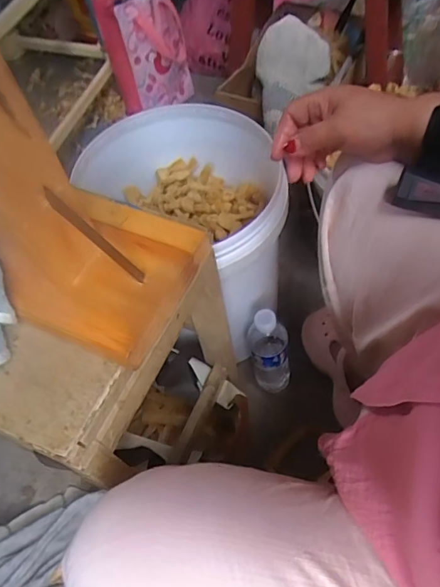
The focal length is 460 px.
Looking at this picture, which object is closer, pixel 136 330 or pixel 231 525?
pixel 231 525

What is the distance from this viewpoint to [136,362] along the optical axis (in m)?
0.384

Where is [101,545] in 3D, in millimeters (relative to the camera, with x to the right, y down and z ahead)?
(-74, 161, 285)

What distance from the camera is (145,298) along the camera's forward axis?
403 millimetres

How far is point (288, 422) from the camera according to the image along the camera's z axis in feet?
2.700

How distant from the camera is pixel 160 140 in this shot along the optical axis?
31.16 inches

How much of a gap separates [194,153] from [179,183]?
2.18 inches

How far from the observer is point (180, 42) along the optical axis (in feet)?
4.094

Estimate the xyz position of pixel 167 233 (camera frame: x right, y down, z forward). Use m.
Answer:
(-0.045, -0.050, 0.443)

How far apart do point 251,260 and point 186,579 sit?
0.435 meters

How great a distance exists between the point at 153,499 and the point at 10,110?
27.0 cm

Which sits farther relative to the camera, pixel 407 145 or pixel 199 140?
pixel 199 140

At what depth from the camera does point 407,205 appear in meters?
0.425

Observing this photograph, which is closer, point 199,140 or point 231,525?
point 231,525

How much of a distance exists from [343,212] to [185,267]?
0.602 feet

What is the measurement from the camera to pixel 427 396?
0.905ft

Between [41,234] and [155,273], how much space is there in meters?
0.092

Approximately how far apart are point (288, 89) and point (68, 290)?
61.5cm

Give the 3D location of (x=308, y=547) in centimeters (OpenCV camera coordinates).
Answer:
(6.1, 17.5, 29.2)

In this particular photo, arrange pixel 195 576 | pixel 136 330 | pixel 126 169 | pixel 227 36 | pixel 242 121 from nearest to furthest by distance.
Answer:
pixel 195 576 → pixel 136 330 → pixel 242 121 → pixel 126 169 → pixel 227 36

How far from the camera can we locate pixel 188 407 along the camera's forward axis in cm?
78.1

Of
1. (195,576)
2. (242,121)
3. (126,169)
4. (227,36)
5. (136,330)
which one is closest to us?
(195,576)

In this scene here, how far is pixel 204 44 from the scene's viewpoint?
1.357 metres
